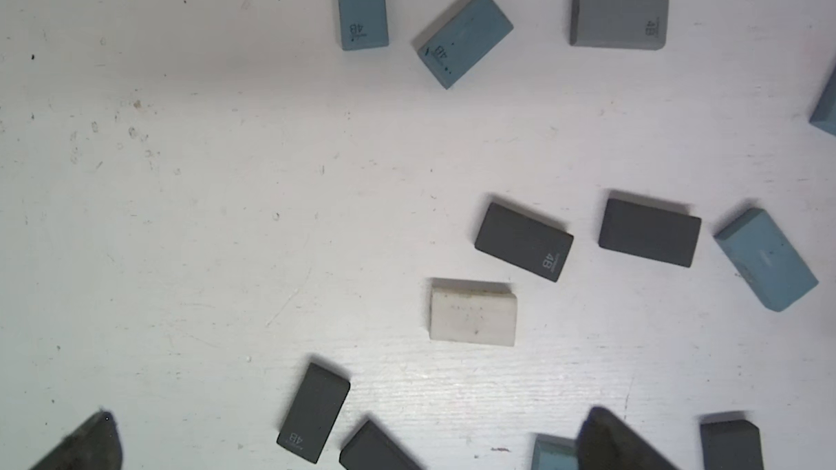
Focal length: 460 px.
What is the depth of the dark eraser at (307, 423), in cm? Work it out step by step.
Real size ≈ 4.6 cm
Endpoints: (295, 453), (331, 371)
Apparent size = √((331 - 295)² + (453 - 371)²) = 90 px
Depth = focal length × real size / apparent size = 460 × 4.6 / 90 = 23.5 cm
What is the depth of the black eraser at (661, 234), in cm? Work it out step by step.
Real size ≈ 4.7 cm
Endpoints: (603, 222), (696, 242)
Apparent size = √((696 - 603)² + (242 - 222)²) = 95 px
Depth = focal length × real size / apparent size = 460 × 4.7 / 95 = 22.8 cm
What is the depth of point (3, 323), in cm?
26.8
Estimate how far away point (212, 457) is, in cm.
26.4
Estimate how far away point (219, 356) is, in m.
0.262
